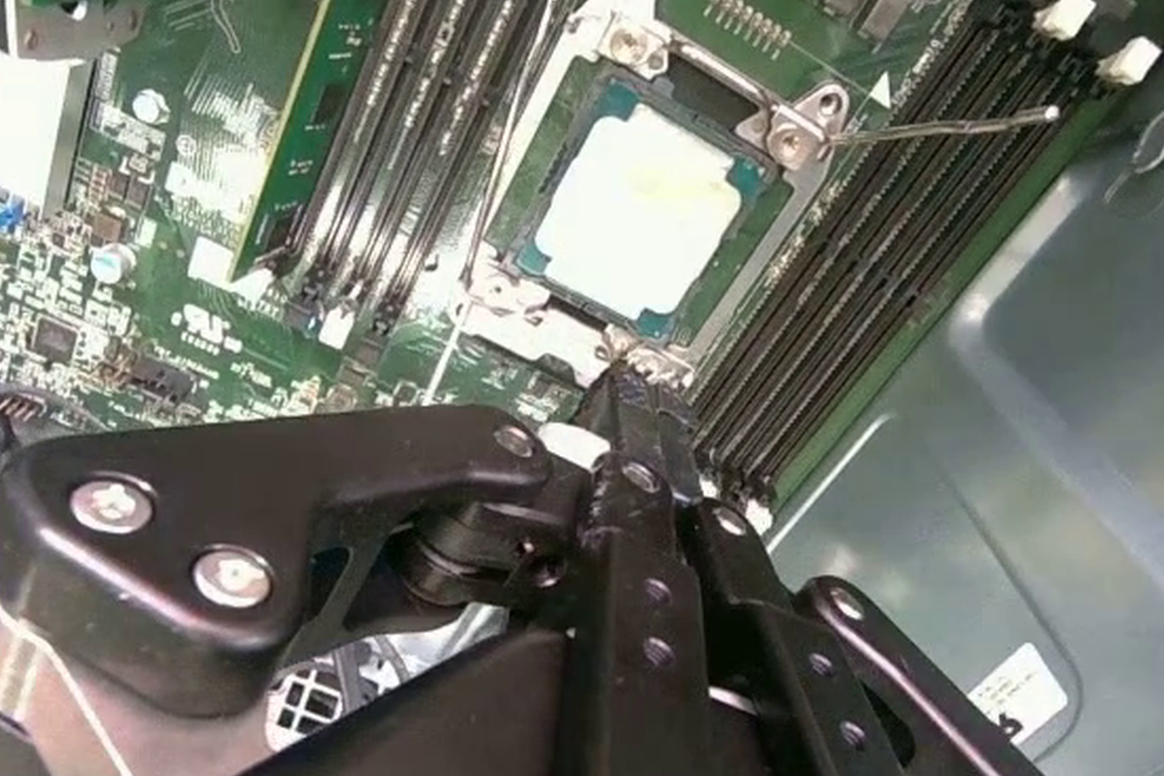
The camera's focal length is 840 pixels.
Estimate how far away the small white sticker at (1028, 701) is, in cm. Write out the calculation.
Physical span ≈ 1.4 cm
Opposite edges: (999, 668), (1046, 722)
Apparent span = √((1046 − 999)² + (722 − 668)²) = 72 px
Distance from the camera = focal length × physical span ÷ apparent span = 840 × 1.4 ÷ 72 = 16.3 cm
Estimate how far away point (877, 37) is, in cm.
19.4
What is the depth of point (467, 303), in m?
0.232
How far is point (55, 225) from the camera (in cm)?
22.5
